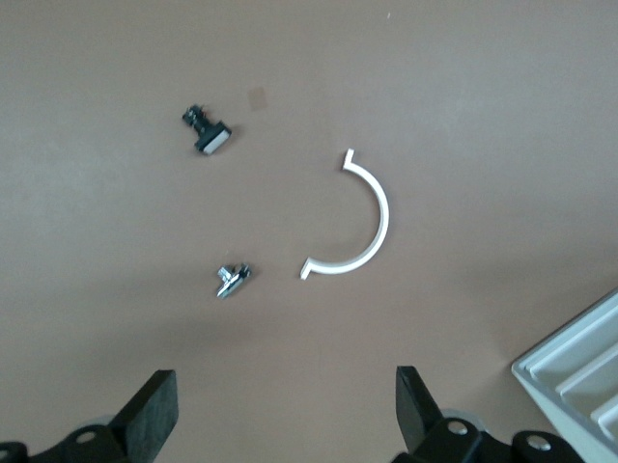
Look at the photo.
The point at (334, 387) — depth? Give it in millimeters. 590 millimeters, roughly.
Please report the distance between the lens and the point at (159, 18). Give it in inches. It's about 20.1 inches away.
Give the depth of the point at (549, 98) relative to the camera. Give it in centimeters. Approximately 53.7 centimeters.
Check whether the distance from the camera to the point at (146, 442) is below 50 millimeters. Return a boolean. false
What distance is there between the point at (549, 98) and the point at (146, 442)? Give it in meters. Best guess: 0.635 meters.
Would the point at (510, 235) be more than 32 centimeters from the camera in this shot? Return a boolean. true
